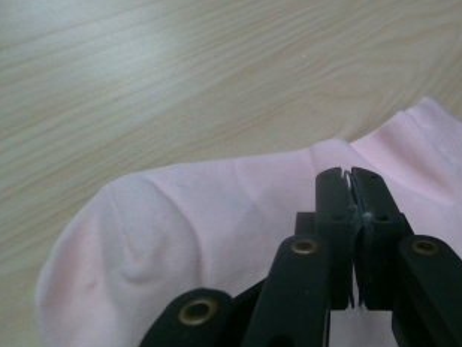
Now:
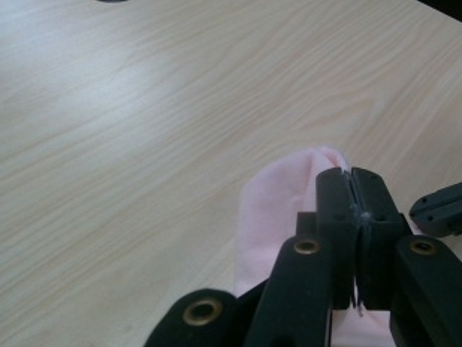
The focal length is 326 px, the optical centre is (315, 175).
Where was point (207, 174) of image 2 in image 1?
[253, 89]
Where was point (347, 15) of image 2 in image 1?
out of view
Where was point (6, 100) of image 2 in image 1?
out of view
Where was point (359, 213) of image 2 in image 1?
on the gripper
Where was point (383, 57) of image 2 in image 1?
out of view
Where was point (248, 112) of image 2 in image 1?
[305, 23]
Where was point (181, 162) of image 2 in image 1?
[220, 72]
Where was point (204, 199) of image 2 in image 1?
[249, 119]
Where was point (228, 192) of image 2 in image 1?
[281, 112]
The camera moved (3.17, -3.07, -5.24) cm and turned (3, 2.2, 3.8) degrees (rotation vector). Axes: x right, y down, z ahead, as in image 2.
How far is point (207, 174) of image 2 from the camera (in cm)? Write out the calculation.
Match in image 1: (253, 89)
Lens distortion: small
With the camera's turn undone = (253, 89) rotated by (-3, -2.2, -3.8) degrees = (236, 111)
Shift in y = 111 - 174 = -63 px
Pixels from centre = 111 - 175 = -64 px
Depth = (focal length × move down - pixels from centre × move ahead) / shift = (326 × (-3.07) - (-64) × (-5.24)) / (-63) = (-1000.82 - 335.36) / (-63) = -1336.18 / (-63) = 21.2 cm
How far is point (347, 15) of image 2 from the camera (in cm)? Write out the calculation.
Match in image 1: out of view, so can't triangulate
Depth ≈ 34.1 cm
